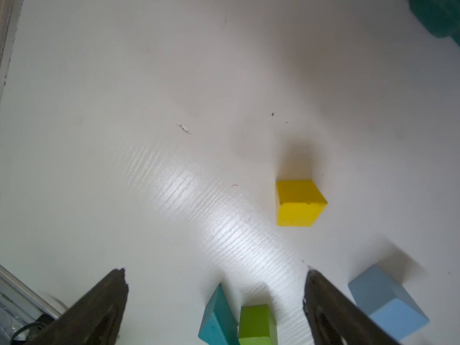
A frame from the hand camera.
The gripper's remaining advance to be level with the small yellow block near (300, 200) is 0.049 m.
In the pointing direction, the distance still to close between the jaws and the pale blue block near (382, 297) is 0.026 m.
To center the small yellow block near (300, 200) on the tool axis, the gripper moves 0.058 m right and 0.010 m up.
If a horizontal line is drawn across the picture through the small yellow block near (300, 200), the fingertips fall below it.
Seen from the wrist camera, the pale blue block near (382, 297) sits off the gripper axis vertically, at 0.055 m down.
